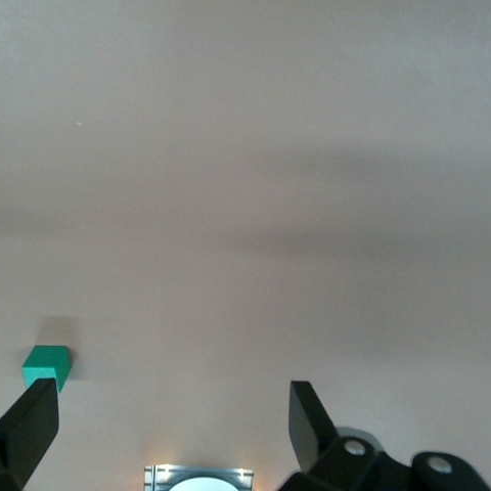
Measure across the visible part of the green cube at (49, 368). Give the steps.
Physical size: about 6.7 cm
Endpoints: (23, 367), (70, 369)
Size in pixels = sqrt((70 - 23)^2 + (369 - 367)^2) = 47 px
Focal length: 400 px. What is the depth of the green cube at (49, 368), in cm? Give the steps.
Depth = focal length * physical size / size in pixels = 400 * 6.7 / 47 = 57.0 cm
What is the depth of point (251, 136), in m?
0.474
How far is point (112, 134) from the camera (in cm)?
47.3
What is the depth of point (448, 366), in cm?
61.5
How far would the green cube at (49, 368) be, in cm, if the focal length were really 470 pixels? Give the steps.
Depth = focal length * physical size / size in pixels = 470 * 6.7 / 47 = 67.0 cm
